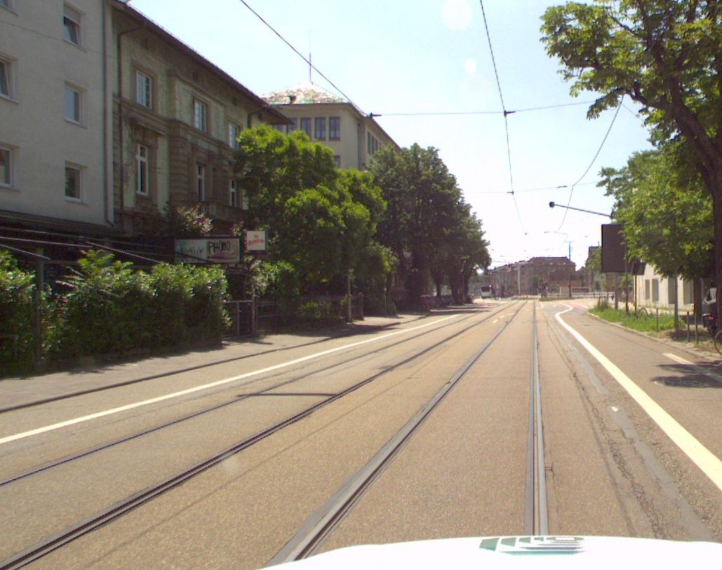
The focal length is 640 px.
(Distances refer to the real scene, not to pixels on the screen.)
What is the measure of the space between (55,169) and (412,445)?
22.9 m

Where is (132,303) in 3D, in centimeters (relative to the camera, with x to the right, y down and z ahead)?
(-580, 52, 1948)

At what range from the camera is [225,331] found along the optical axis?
24.2 metres

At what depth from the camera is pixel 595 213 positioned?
32940 mm

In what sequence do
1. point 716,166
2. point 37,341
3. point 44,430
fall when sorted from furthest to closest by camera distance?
point 37,341 → point 716,166 → point 44,430

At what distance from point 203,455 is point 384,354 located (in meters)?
11.1

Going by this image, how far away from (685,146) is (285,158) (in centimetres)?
2220

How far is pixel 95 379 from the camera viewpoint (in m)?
15.6

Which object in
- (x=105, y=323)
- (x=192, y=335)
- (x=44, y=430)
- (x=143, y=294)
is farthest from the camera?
(x=192, y=335)

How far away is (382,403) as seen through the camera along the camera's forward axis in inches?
370

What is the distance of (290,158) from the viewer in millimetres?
33961

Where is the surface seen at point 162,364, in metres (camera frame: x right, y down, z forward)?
(-4.75, 2.02, 18.31)

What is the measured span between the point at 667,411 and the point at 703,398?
1232mm

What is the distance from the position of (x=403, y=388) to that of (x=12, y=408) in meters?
6.24

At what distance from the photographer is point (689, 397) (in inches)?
341

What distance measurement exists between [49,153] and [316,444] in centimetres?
2228

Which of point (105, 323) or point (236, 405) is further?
point (105, 323)

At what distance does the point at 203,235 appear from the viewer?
2752cm

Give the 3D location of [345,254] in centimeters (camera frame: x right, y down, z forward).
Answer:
(-41, -146, 3293)

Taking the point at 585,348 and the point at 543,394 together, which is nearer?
the point at 543,394

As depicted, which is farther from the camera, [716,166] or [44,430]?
[716,166]

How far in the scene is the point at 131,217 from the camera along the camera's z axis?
30.3m

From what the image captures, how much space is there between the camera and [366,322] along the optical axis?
40536 mm
